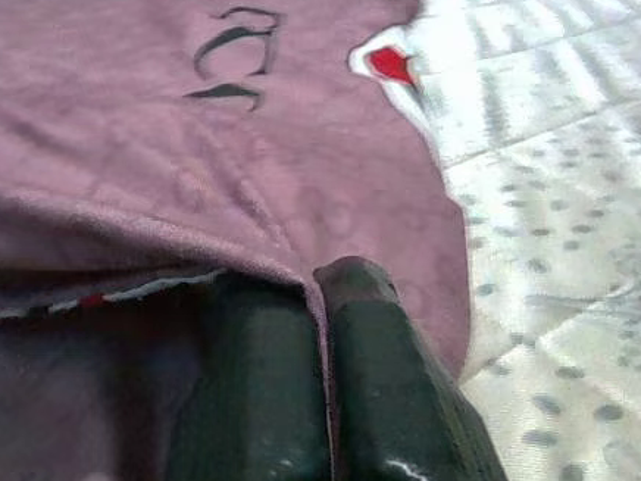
[request] How much larger is the depth of the point at column 400, row 139 than that of the point at column 522, row 359, in centimetres? Number only.
[reply] 8.0
[request] Is the distance from the camera to the point at column 610, row 462 smaller than the distance from the camera to the point at column 488, row 253? Return a boolean.
[reply] True
[request] Does the point at column 334, row 377 appear closer to the camera than the point at column 563, row 187 in this picture? Return a boolean.
[reply] True
